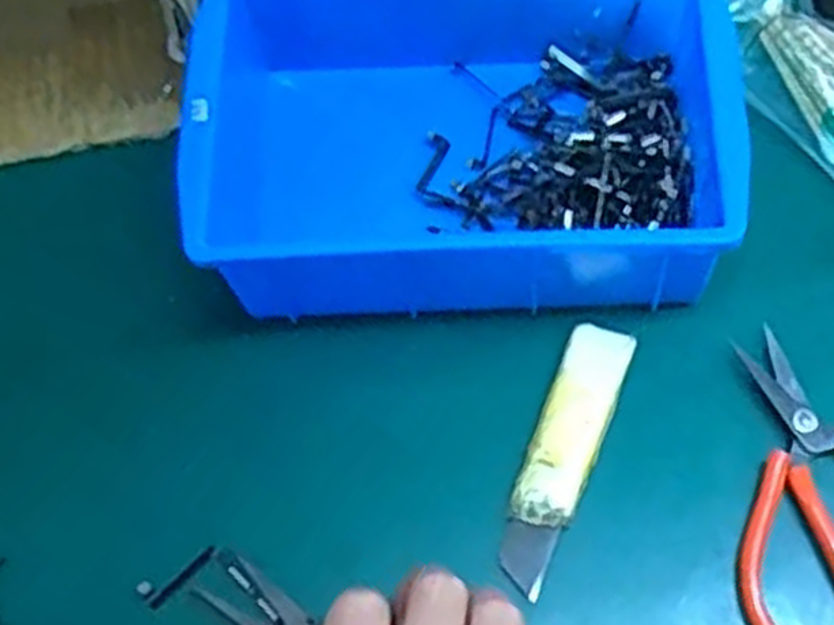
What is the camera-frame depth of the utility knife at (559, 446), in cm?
40.0
